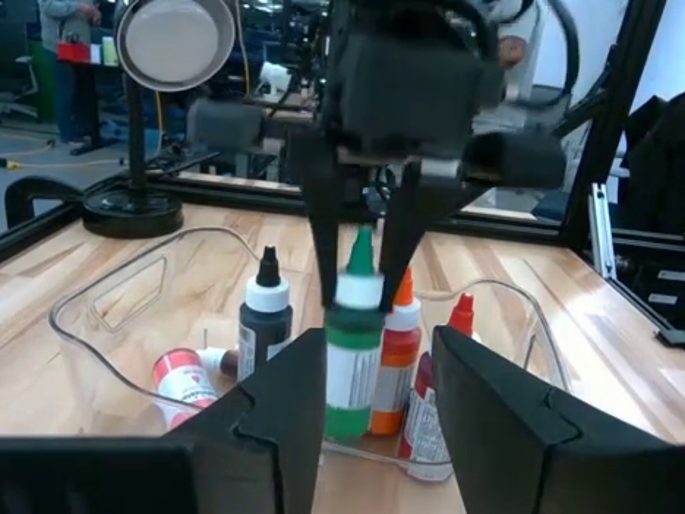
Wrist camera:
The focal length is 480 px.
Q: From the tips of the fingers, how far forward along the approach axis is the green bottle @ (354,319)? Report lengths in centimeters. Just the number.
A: 13.2
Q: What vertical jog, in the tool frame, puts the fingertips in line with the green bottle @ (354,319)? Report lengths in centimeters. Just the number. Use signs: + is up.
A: -5.7
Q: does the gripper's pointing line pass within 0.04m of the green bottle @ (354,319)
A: No
